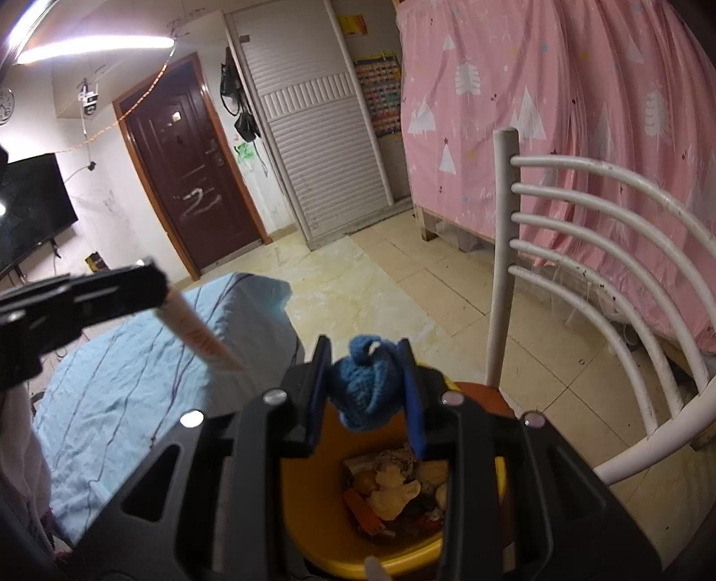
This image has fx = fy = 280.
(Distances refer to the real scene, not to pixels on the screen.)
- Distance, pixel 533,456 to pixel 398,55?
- 2.44 m
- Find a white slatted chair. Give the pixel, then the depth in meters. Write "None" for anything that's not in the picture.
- 577,265, 0.22 m
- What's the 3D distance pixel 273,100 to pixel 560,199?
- 1.88 m
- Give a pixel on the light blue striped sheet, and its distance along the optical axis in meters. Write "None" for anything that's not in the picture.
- 134,380, 0.22 m
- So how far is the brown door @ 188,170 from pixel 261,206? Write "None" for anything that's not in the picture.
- 0.81 m
